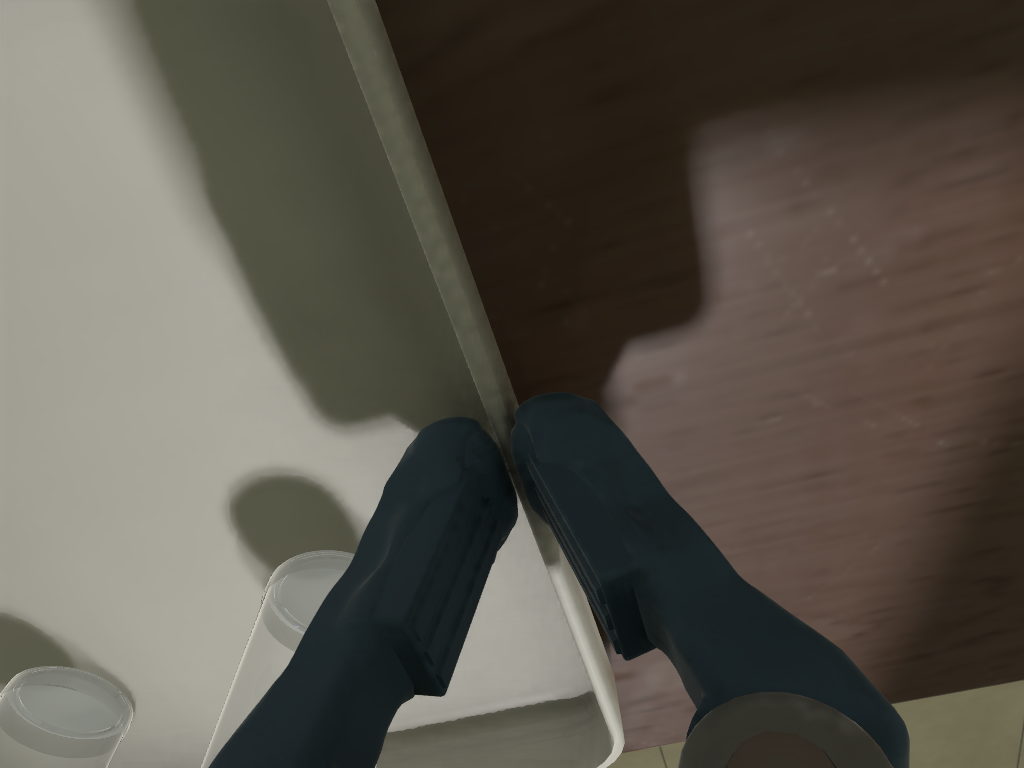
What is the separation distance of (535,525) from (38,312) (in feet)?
0.31

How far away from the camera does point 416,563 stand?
9.4 cm

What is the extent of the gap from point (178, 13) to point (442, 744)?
173mm

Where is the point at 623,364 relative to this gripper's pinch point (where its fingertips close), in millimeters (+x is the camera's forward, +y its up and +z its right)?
(10, 16, 21)

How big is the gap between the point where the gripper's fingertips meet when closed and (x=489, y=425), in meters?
0.01

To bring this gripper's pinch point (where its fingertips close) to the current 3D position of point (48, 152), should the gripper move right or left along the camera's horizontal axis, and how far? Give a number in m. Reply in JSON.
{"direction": "left", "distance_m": 0.073}

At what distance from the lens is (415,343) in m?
0.13

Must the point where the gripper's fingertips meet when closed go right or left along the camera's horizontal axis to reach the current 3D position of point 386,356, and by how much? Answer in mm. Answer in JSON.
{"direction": "left", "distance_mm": 24}

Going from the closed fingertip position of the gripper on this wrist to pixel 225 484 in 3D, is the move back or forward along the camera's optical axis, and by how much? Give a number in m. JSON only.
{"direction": "forward", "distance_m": 0.020}

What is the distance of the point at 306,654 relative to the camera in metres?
0.09

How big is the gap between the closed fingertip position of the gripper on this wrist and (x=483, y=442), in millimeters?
12

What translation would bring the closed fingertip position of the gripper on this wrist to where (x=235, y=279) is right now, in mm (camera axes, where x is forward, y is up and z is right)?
(-3, 30, -48)

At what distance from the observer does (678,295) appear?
0.411 feet

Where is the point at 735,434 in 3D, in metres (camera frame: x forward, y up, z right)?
(0.142, -0.010, 0.046)

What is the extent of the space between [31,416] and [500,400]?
0.09 metres

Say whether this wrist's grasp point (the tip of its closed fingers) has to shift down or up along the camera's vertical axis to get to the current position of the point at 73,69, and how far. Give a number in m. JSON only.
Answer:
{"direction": "up", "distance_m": 0.059}

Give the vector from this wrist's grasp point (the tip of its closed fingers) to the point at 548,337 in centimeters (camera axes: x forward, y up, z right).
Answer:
(0.7, 2.1, 0.6)

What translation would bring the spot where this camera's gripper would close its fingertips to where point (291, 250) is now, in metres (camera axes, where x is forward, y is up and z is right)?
(-0.006, 0.035, -0.038)

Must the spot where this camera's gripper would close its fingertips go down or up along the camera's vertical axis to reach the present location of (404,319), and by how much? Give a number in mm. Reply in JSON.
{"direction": "up", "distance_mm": 24}

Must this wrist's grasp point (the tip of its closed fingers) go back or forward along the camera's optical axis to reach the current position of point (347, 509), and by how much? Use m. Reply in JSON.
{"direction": "forward", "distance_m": 0.024}
